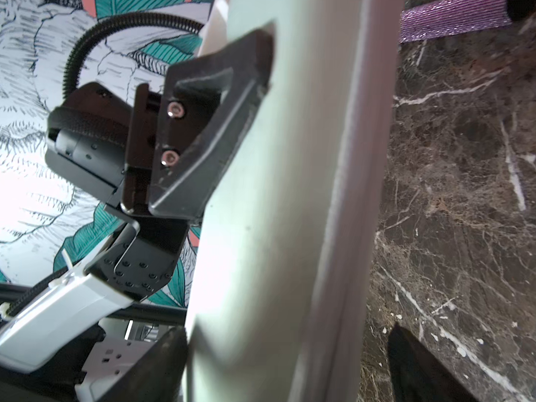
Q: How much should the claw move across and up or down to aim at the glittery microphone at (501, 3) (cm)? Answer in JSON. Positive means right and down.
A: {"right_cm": 19.3, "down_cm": -13.2}
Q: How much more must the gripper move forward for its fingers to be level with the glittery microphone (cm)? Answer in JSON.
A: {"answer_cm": 21.8}
